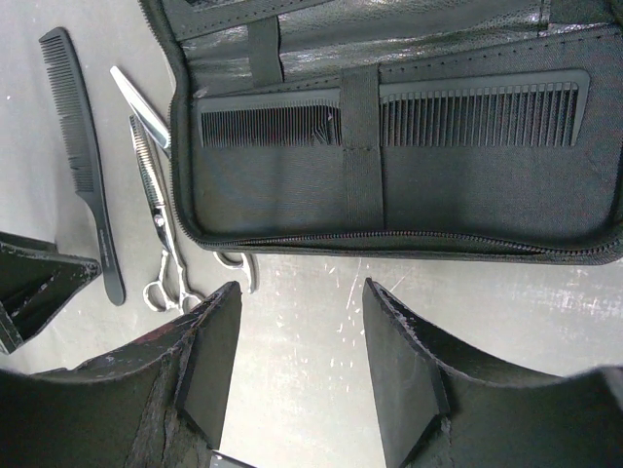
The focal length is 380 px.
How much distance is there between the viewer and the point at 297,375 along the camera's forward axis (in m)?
0.26

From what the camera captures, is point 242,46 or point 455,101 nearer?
point 455,101

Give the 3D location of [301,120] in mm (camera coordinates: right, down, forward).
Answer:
(-5, -59, 193)

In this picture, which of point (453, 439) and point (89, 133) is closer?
point (453, 439)

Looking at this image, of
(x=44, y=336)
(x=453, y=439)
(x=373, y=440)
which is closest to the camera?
(x=453, y=439)

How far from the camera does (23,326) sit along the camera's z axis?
0.815 ft

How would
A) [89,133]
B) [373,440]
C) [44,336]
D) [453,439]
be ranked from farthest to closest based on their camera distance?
1. [44,336]
2. [89,133]
3. [373,440]
4. [453,439]

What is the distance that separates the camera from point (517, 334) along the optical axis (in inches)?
7.46

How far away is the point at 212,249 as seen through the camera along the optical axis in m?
0.23

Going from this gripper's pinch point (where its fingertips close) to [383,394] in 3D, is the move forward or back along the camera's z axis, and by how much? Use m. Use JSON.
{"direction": "back", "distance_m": 0.037}

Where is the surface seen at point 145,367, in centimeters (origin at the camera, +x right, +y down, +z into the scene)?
(-3.0, 2.4, 6.9)

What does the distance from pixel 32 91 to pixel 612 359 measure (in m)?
0.41

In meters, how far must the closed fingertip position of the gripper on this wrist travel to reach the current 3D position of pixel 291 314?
0.10

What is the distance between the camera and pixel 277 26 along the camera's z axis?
18.7cm

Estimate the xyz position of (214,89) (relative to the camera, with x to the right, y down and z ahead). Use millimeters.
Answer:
(-54, -83, 214)

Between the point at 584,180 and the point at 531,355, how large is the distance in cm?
9.0

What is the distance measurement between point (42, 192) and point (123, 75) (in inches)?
5.67

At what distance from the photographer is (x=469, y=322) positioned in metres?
0.20

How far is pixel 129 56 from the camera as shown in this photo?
0.791ft

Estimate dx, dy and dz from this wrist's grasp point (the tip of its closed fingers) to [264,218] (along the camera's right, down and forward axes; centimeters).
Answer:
(-2.3, -3.0, 6.4)

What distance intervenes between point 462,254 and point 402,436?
100mm

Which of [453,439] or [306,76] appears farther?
[306,76]

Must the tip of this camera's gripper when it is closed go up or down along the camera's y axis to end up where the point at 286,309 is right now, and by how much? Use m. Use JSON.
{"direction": "down", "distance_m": 0.026}

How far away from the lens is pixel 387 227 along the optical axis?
187mm

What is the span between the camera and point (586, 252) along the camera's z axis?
150 millimetres

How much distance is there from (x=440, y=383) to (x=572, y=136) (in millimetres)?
132

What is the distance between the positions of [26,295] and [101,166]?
3.99 inches
